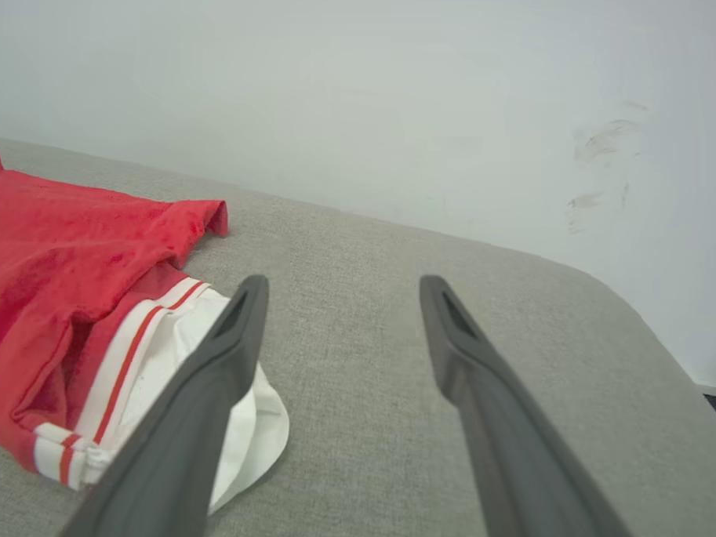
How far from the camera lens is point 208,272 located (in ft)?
0.937

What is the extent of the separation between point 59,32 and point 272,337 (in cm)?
63.3

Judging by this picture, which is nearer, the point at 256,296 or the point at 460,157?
the point at 256,296

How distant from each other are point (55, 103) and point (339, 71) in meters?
0.479

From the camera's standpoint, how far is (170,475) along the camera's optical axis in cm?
5.8

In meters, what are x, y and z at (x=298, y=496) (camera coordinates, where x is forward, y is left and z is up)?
(0.179, 0.028, -0.108)

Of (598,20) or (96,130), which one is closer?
(598,20)

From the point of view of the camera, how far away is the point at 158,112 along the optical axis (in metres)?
0.587

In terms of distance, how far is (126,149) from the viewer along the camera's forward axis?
625 mm

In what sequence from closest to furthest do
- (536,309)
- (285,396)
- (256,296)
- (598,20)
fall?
(256,296), (285,396), (536,309), (598,20)

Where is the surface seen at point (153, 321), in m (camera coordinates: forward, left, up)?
(0.204, 0.112, -0.029)

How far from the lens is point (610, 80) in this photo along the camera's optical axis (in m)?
0.515

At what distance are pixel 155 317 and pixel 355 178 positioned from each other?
0.461m

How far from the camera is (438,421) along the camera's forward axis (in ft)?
0.757

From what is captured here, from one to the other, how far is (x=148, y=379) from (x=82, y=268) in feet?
0.259

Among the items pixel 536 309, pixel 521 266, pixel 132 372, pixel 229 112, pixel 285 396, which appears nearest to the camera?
pixel 132 372

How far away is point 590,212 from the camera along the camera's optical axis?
0.613 m

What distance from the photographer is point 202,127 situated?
0.594 m

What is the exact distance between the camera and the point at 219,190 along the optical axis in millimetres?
422

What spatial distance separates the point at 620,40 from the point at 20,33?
86.3 cm

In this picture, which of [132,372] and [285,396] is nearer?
[132,372]

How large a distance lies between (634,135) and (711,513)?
500 millimetres

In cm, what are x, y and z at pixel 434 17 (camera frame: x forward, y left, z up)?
(49.4, -10.0, 32.7)
